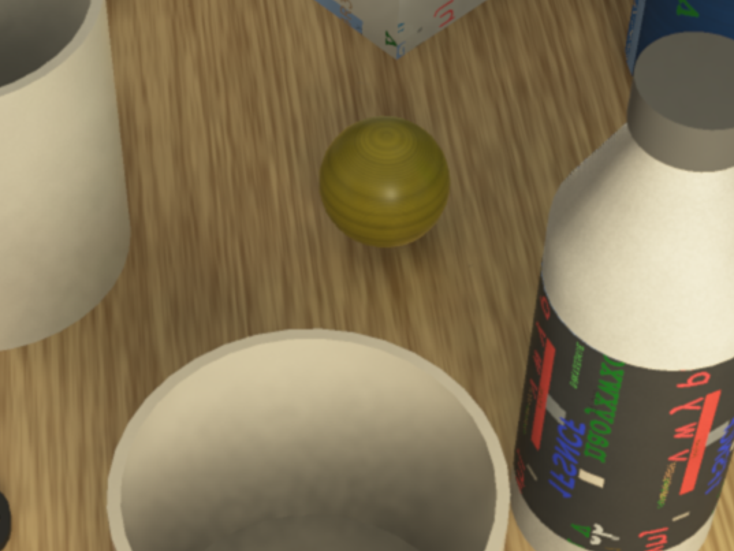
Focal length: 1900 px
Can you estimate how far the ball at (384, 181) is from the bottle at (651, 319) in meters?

0.149 meters.

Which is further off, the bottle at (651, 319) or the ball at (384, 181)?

The ball.

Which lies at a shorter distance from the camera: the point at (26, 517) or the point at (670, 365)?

The point at (670, 365).

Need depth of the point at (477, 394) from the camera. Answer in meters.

0.550 meters.

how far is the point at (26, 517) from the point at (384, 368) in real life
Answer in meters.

0.121 meters.

